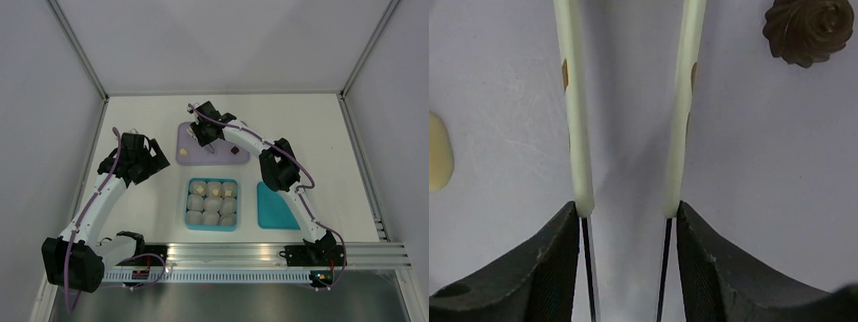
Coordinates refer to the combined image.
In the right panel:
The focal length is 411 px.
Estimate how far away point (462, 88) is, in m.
0.164
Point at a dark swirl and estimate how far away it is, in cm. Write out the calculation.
Location: (809, 23)
Endpoints: (765, 13), (850, 36)
Size in the image = sqrt((850 - 765)^2 + (36 - 13)^2) = 88 px
Physical size ≈ 3.0 cm
Depth = focal length * physical size / size in the image = 411 * 3.0 / 88 = 14.0 cm
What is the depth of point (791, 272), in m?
0.171
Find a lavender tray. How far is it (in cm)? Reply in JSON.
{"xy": [770, 164], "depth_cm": 16.2}
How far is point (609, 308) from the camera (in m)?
0.180
